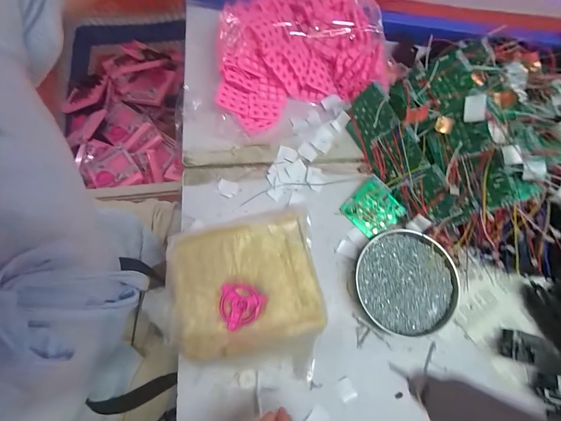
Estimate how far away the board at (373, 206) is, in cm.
41.0
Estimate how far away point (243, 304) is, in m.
0.344
